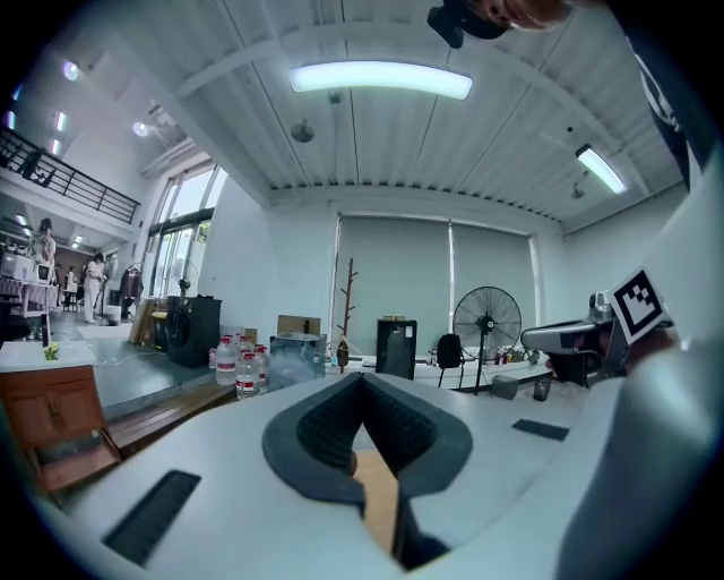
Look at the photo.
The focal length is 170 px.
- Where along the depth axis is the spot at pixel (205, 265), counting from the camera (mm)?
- 2404 millimetres.
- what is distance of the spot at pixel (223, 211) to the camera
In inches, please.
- 98.1 inches.
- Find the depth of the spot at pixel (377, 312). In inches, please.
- 94.2 inches.
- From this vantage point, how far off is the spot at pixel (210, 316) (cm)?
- 180.9 centimetres.
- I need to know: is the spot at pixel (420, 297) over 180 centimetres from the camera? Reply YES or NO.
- YES.
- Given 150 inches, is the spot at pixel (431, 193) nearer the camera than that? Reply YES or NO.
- YES.
